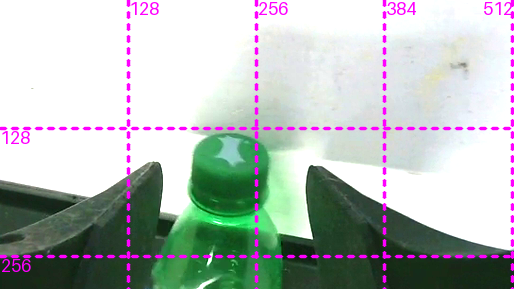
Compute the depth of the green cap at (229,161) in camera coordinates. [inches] 5.9 inches
